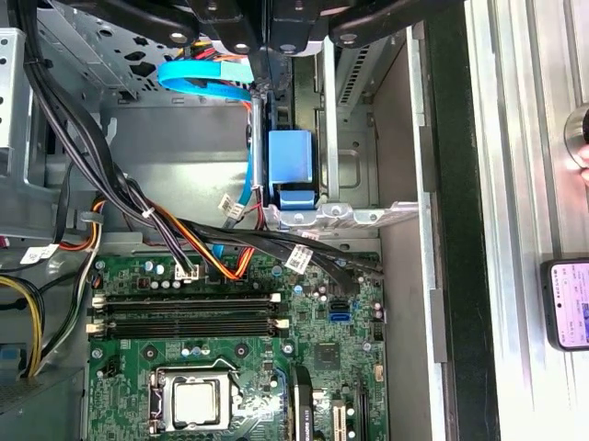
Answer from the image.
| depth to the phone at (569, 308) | 12.5 inches |
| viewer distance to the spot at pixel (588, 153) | 13.0 inches |
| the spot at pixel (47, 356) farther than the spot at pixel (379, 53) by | 1.5 inches |
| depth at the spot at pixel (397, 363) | 10.8 inches |
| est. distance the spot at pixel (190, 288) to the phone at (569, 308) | 13.0 inches |
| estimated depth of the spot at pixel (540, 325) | 12.9 inches |
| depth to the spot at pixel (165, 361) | 11.7 inches |
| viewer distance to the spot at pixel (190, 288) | 11.8 inches |
